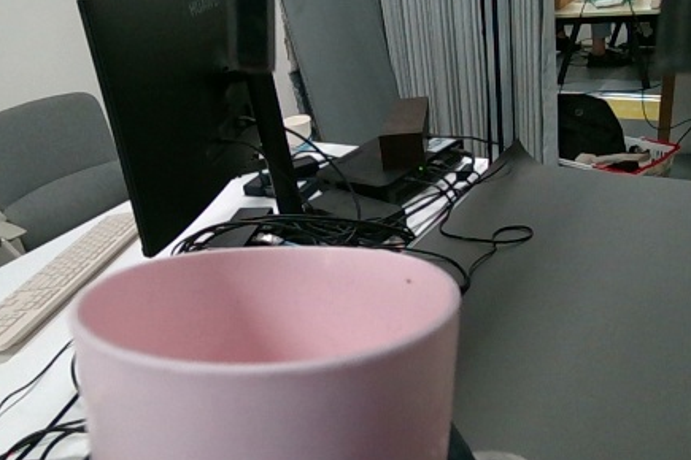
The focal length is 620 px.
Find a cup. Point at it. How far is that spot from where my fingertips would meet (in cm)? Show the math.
Where the fingertips would meet: at (292, 442), depth ≈ 16.4 cm
Cup: at (267, 386), depth ≈ 7.8 cm
Forward = object depth - fingertip depth = 7.8 - 16.4 = -8.6 cm
Right of the fingertips ≈ 0.2 cm
Down from the fingertips ≈ -4.0 cm
Distance = √(forward² + right² + down²) = √((-8.6)² + 0.2² + (-4.0)²) = 9.5 cm
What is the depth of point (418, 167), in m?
1.157
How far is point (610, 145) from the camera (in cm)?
254.0
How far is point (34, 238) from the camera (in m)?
1.802
